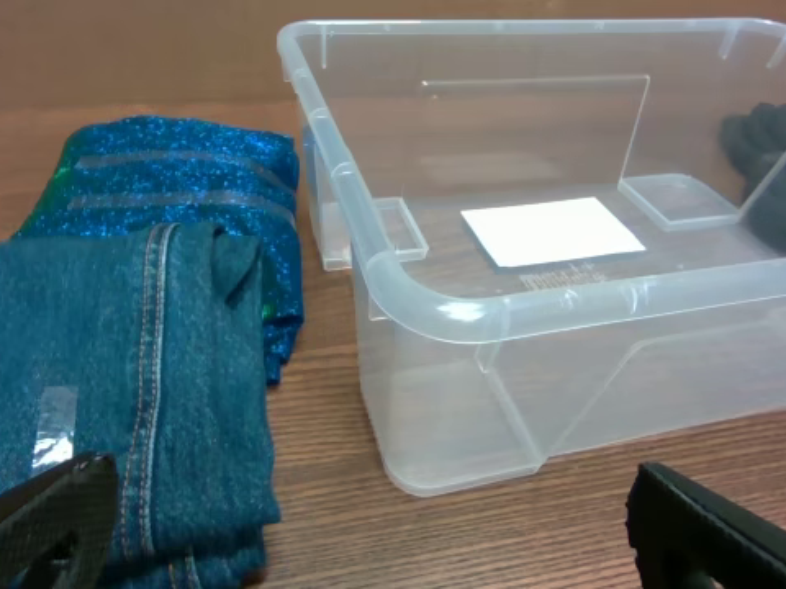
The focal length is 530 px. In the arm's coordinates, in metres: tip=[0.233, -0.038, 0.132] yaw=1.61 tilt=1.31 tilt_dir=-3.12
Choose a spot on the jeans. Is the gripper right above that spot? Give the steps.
Jeans: at (9, 377)
Going straight down, the gripper lands: below the image
Offset right in the image ≈ -0.139 m
Offset up in the image ≈ 0.087 m
Image right, in the arm's axes = (cos(yaw), sin(yaw)) = (cos(1.61), sin(1.61)) = (-0.039, 0.999)
Image up, in the arm's axes = (-sin(yaw), cos(yaw)) = (-0.999, -0.039)
Move = offset right × image right + offset up × image up = -0.139 × (-0.039, 0.999) + 0.087 × (-0.999, -0.039) = (-0.081, -0.142) m
Target = tip + move = (0.233, -0.038) + (-0.081, -0.142) = (0.152, -0.180) m
Distance to move = √((-0.081)² + (-0.142)²) = 0.163 m
Lined up (within 0.02 m)? 0.163 ≥ 0.02, so no
